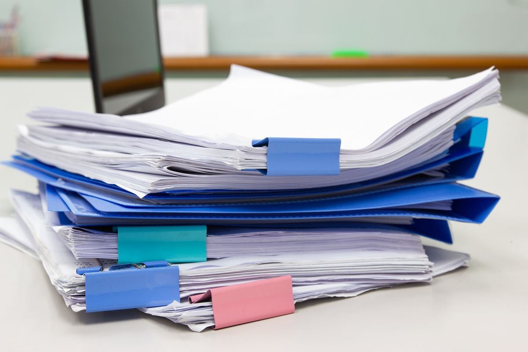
What would a ruler say the teal plastic clip on paper near <161, 243> is, lengthwise? I need it in centimeters. Return JSON.
Answer: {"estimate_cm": 4.9}
Give the true size of the blue binder clip near <131, 286> along its longest axis. I need it in centimeters. Return JSON.
Answer: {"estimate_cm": 5.0}
In the real world which is larger: the pink plastic clip on paper near <249, 301> or the green object on shelf? Return JSON.
Answer: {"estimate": "green object on shelf"}
